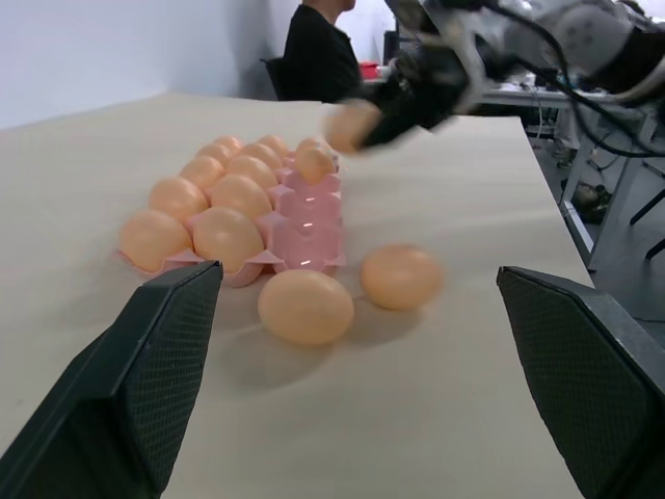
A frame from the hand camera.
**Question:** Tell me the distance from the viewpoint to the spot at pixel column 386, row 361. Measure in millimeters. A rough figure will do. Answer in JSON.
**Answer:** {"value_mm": 211}

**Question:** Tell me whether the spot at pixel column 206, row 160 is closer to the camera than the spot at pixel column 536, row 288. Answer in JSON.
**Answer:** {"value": false}

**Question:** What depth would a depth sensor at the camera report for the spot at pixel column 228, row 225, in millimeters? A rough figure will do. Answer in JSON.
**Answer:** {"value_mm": 240}

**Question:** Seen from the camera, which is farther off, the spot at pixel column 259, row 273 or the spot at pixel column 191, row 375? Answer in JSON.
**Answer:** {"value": "spot at pixel column 259, row 273"}

